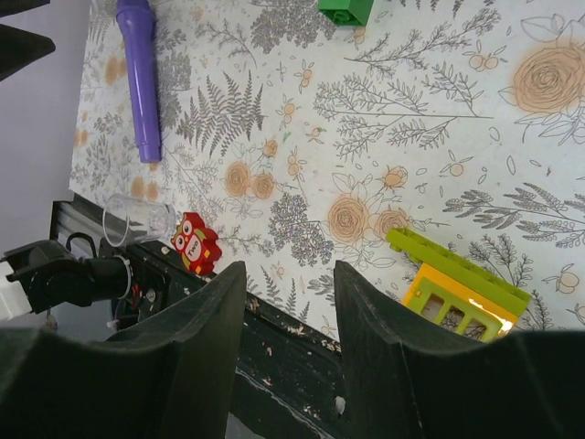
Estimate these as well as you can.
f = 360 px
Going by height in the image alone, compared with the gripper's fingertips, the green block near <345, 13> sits higher.
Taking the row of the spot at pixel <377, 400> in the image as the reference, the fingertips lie above it.
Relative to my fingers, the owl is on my left.
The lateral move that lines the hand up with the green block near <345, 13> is 0.044 m to the right.
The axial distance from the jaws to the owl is 0.173 m.
